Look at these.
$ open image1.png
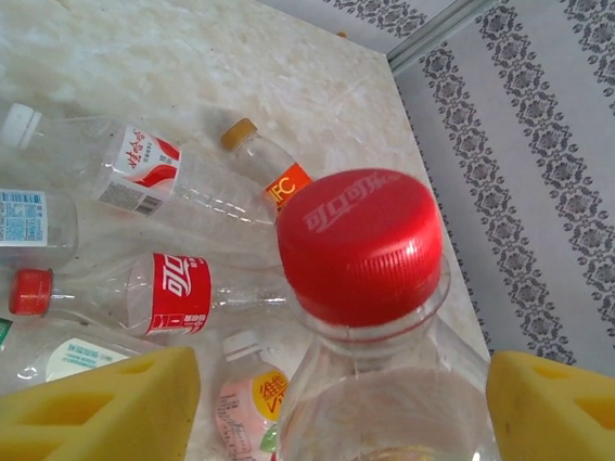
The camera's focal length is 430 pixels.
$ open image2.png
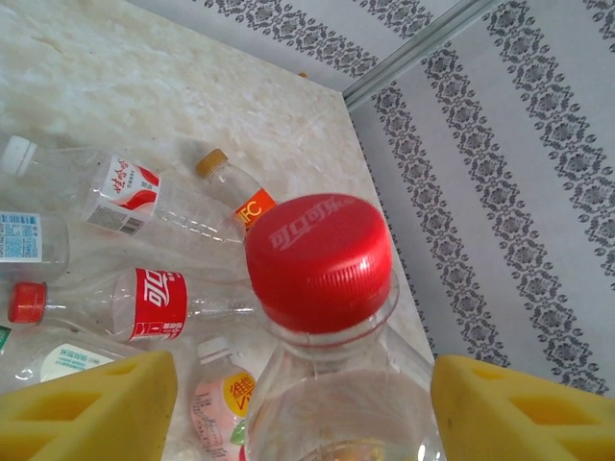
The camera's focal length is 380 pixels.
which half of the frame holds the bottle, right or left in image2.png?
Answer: left
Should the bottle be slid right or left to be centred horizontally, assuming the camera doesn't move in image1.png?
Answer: right
